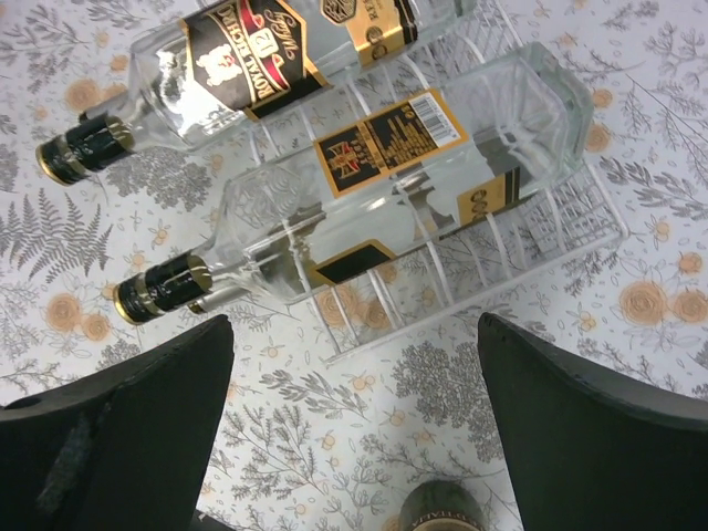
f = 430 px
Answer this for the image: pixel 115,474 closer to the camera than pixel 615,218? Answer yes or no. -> yes
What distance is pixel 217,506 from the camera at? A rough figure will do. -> The camera sees pixel 217,506 at a depth of 414 millimeters.
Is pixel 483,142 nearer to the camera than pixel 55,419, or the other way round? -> For pixel 55,419 versus pixel 483,142, closer to the camera is pixel 55,419.
